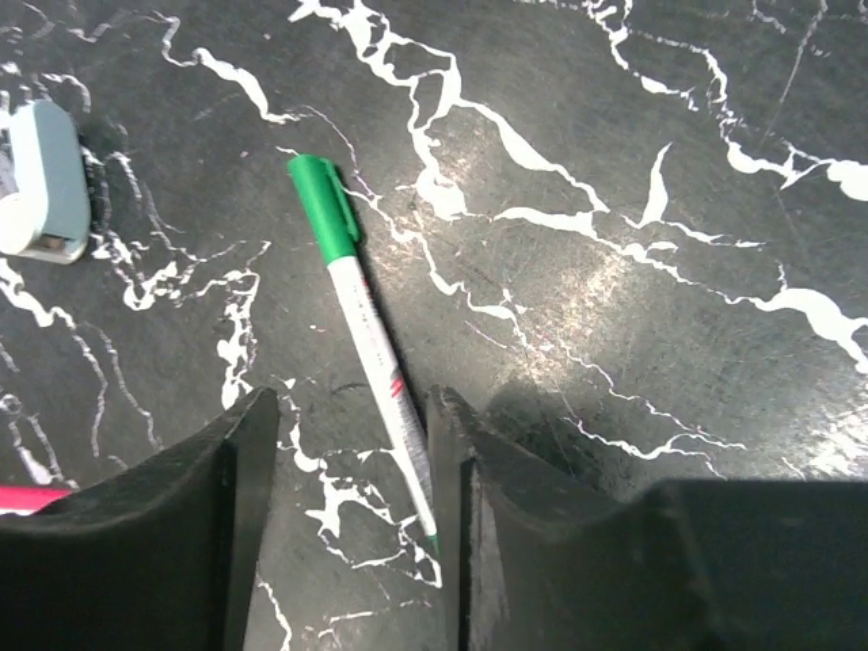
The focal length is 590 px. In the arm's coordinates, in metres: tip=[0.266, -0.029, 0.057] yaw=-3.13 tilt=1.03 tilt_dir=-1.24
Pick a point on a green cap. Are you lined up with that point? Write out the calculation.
Green cap: at (311, 168)
Going straight down, the gripper lands at: (420, 396)
Offset right in the picture ≈ -0.034 m
Offset up in the picture ≈ 0.077 m
Picture right, in the arm's axes = (cos(yaw), sin(yaw)) = (cos(-3.13), sin(-3.13)) = (-1.000, -0.012)
Picture up, in the arm's axes = (-sin(yaw), cos(yaw)) = (0.012, -1.000)
Move = offset right × picture right + offset up × picture up = -0.034 × (-1.000, -0.012) + 0.077 × (0.012, -1.000) = (0.035, -0.077) m
Target = tip + move = (0.266, -0.029) + (0.035, -0.077) = (0.301, -0.106) m
Distance to move = √(0.035² + (-0.077)²) = 0.085 m
Lined up (within 0.02 m)? 0.085 ≥ 0.02, so no
